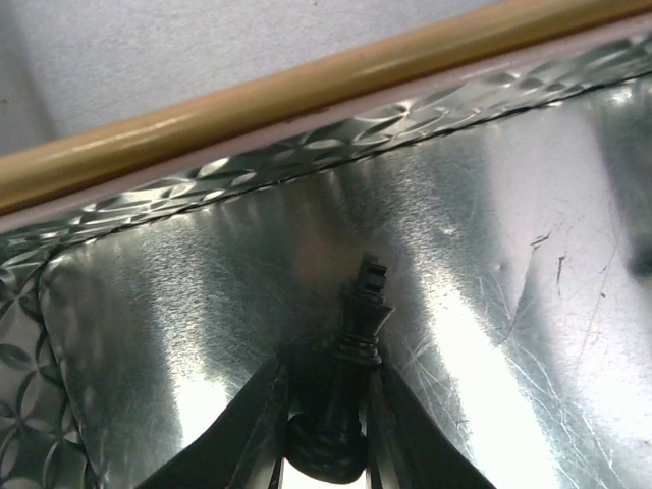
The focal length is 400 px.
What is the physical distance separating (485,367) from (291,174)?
6.6 cm

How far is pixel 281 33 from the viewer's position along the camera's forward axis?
95 mm

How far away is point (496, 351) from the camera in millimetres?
97

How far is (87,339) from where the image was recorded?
10.0 cm

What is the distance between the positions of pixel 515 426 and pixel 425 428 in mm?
52

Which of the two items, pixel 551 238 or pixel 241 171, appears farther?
pixel 551 238

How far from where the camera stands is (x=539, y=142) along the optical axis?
0.306 ft

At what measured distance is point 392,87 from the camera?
1.90 inches

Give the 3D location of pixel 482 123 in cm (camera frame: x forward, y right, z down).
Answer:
(9.3, 3.7, -2.8)

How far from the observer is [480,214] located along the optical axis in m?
0.095

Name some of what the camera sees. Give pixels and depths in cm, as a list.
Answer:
- pink tin (509, 255): 9.6 cm

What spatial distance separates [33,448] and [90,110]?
0.078 m

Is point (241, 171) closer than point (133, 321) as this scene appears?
Yes

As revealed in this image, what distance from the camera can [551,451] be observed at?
0.099 m

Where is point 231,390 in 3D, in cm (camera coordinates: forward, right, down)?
(10.0, -2.4, 3.7)

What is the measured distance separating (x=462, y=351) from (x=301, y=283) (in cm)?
4.3

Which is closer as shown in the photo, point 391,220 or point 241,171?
point 241,171

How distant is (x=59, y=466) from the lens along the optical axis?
3.54 inches
